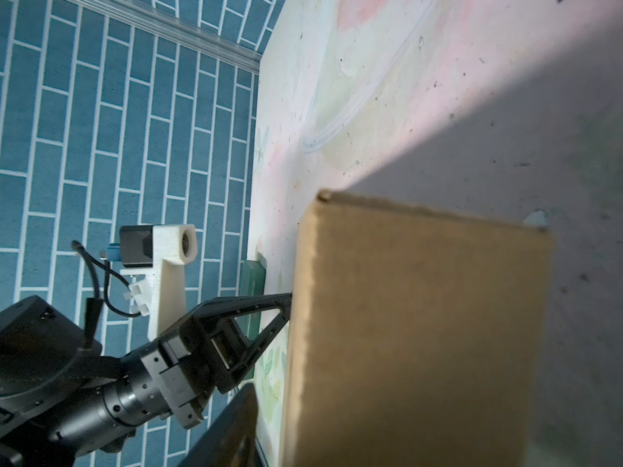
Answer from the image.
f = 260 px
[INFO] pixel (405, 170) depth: 0.176 m.
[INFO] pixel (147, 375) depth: 0.215 m.
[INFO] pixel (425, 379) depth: 0.064 m.
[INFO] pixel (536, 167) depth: 0.104 m.
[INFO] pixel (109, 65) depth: 0.585 m.
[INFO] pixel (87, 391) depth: 0.221 m.
